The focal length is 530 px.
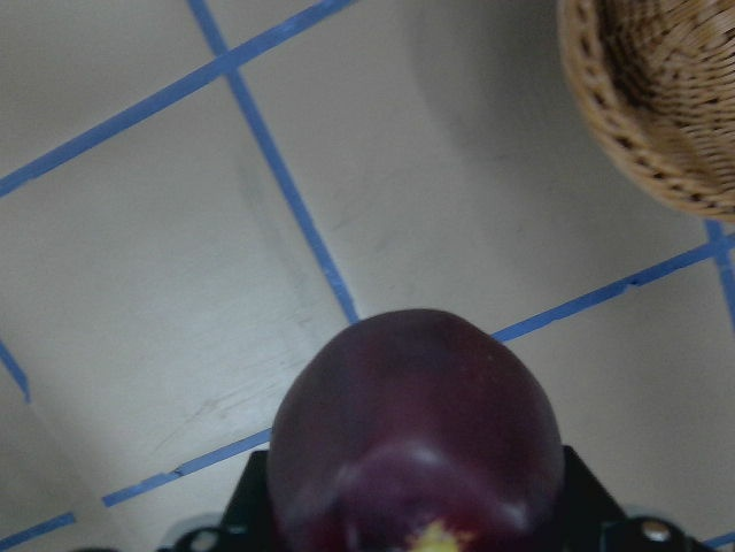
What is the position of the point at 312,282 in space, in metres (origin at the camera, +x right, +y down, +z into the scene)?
(-0.039, 0.004, 0.362)

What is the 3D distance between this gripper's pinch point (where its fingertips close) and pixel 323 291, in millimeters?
214

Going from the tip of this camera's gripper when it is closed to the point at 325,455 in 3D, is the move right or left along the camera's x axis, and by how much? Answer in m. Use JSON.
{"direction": "left", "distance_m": 0.022}

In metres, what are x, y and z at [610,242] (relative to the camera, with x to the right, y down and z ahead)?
(0.157, -0.022, 0.350)

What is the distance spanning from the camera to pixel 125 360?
15.08 inches

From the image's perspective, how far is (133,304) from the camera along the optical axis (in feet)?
1.213

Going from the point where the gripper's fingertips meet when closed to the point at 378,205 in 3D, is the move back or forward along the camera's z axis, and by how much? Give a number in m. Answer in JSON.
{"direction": "forward", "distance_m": 0.185}

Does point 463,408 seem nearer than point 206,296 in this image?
Yes

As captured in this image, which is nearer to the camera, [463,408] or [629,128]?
[463,408]

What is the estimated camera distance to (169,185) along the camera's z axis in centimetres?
34.4

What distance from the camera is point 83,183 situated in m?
0.345

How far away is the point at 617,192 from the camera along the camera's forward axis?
1.114ft

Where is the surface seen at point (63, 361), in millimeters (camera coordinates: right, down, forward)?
(-221, 62, 384)

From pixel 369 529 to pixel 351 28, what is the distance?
285 mm

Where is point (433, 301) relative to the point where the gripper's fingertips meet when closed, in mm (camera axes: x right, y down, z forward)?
(32, -40, 205)

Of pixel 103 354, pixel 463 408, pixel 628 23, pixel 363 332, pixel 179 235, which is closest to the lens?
pixel 463 408

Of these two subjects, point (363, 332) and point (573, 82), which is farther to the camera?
point (573, 82)

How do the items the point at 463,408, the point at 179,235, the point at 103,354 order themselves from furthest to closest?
the point at 103,354, the point at 179,235, the point at 463,408

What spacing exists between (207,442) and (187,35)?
282mm

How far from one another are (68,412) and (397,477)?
373 mm

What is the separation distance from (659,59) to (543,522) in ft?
0.980

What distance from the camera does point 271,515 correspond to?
125 mm

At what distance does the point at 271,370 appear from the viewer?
0.383m

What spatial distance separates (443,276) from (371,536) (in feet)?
0.856

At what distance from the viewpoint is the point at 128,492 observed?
418mm

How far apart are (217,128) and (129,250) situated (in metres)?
0.103

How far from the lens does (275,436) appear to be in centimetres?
13.8
